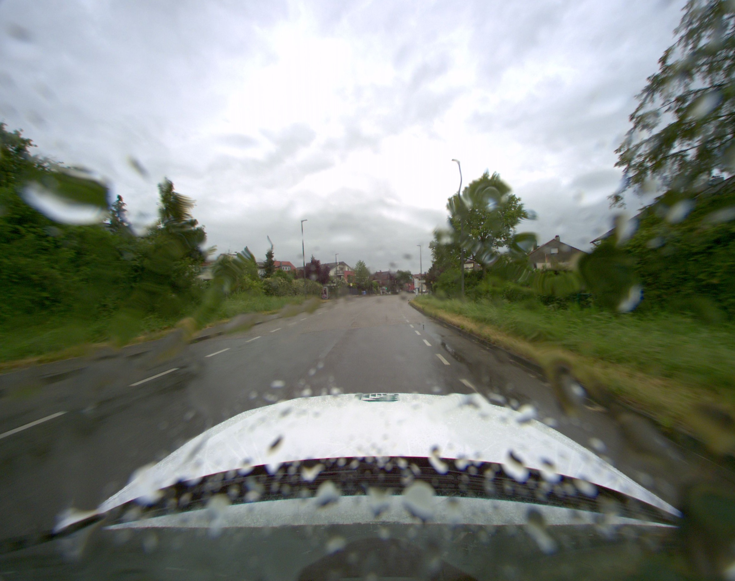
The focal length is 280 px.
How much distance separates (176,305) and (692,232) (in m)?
17.5

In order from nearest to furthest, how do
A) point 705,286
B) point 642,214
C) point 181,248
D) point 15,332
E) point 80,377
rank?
point 80,377
point 705,286
point 15,332
point 642,214
point 181,248

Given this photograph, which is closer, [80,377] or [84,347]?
[80,377]

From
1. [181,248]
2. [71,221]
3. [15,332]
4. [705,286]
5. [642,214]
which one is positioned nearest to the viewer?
[705,286]

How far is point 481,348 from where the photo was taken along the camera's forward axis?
7.35 metres

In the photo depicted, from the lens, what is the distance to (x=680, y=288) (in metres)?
6.97

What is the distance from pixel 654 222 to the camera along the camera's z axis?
8.41 meters

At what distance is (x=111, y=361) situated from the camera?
5.81 m

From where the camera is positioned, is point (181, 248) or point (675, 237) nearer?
point (675, 237)

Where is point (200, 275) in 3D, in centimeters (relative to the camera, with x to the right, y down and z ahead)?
(-789, -61, 1258)

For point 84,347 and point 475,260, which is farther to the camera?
point 475,260

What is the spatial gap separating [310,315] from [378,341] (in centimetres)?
957

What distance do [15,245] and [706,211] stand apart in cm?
2026

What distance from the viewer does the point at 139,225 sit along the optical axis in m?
15.3

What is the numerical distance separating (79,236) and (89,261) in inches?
38.0

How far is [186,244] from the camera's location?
16.2 meters

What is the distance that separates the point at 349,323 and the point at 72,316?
9337 millimetres

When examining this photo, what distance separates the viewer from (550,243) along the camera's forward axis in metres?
44.9

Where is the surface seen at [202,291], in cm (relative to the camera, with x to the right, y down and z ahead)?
(-925, 12, 1490)

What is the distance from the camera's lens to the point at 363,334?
984 cm

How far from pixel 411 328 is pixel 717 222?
8543mm

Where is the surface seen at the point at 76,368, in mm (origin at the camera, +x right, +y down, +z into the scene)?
(-5644, 1492, 5236)

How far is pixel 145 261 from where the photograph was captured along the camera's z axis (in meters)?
11.8
